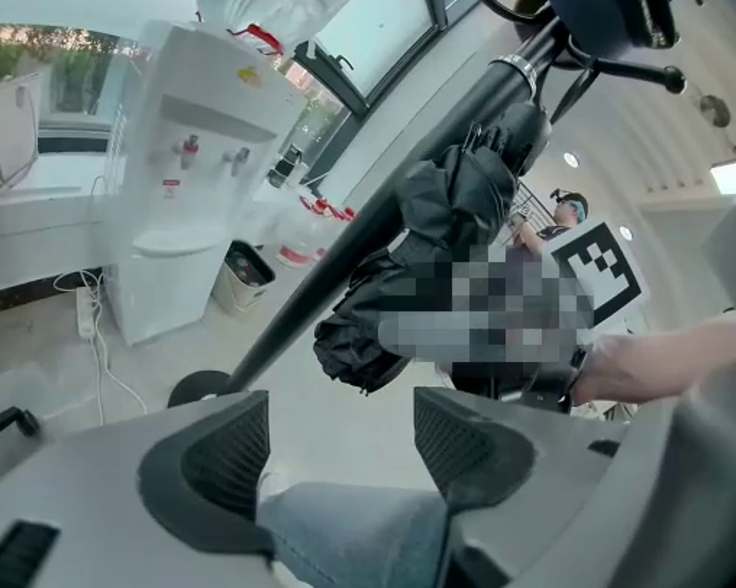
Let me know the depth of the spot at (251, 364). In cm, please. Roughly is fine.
35 cm

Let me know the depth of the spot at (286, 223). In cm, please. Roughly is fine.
99 cm

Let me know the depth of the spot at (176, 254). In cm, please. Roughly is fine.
38 cm

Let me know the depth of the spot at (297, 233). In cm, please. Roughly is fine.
100 cm

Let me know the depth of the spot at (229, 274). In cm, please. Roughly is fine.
70 cm

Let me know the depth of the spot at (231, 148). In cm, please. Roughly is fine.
32 cm

